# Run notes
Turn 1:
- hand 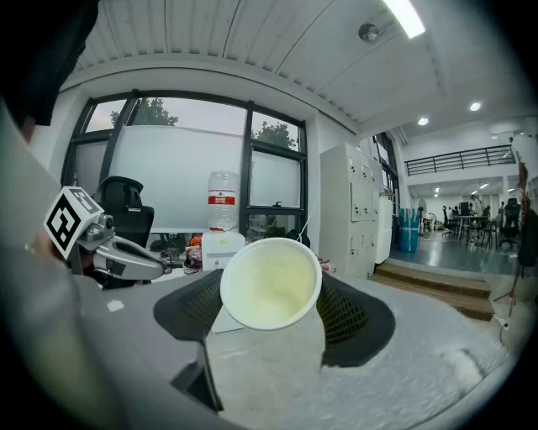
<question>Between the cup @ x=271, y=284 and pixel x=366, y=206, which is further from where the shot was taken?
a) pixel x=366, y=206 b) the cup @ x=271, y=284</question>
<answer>a)</answer>
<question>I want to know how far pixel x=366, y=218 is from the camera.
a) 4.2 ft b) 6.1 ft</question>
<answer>a)</answer>
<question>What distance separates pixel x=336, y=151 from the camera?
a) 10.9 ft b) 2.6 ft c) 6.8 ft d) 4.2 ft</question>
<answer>d)</answer>
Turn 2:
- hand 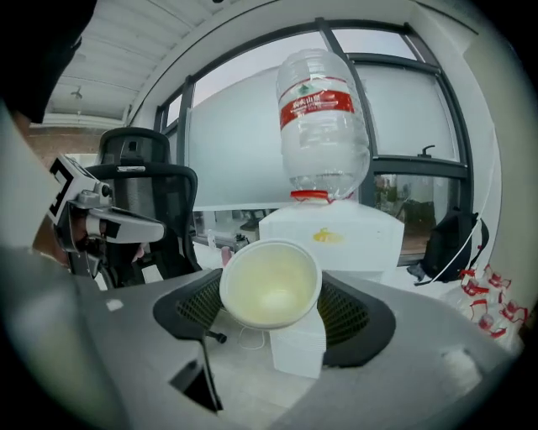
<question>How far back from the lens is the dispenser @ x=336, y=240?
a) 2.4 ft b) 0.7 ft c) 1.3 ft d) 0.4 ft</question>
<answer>b)</answer>
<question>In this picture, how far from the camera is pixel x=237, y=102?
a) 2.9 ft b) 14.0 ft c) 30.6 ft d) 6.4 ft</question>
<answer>a)</answer>
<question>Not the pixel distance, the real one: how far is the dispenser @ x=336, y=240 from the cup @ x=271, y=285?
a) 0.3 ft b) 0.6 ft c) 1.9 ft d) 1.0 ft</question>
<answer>b)</answer>
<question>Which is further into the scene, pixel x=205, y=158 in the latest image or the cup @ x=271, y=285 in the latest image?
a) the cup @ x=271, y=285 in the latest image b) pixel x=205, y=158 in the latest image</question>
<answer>b)</answer>
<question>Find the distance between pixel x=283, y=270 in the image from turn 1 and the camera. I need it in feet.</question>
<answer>0.3 ft</answer>
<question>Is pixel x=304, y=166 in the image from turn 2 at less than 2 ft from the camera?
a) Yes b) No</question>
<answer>a)</answer>
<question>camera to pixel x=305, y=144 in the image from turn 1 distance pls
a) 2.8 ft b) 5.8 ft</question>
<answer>b)</answer>
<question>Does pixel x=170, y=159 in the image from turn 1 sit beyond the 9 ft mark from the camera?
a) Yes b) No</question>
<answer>b)</answer>
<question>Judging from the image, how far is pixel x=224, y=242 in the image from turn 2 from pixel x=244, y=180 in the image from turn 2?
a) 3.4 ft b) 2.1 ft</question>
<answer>b)</answer>
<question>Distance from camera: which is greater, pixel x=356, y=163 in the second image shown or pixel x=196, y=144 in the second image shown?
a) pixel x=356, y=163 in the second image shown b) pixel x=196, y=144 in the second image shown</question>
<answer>b)</answer>
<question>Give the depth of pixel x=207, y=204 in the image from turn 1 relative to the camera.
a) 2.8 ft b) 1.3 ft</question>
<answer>a)</answer>
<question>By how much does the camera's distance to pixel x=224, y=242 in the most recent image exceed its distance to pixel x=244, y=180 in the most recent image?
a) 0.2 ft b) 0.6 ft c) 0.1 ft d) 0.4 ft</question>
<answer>b)</answer>
